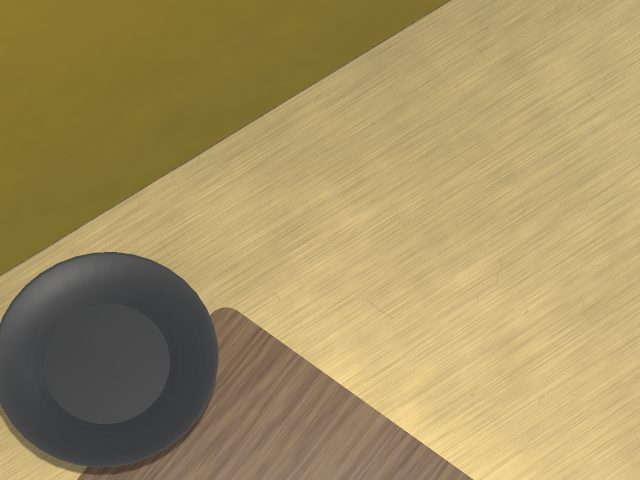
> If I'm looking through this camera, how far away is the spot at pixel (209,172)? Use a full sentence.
Measured from the camera, the spot at pixel (209,172) is 5.4 feet away.
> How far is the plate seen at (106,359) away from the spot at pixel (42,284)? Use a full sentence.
Between the plate seen at (106,359) and the spot at pixel (42,284), the distance is 0.2 feet.
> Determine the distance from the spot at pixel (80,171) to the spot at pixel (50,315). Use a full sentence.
The distance from the spot at pixel (80,171) to the spot at pixel (50,315) is 1.7 feet.
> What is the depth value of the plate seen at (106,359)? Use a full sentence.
From the lens, the plate seen at (106,359) is about 5.2 feet away.
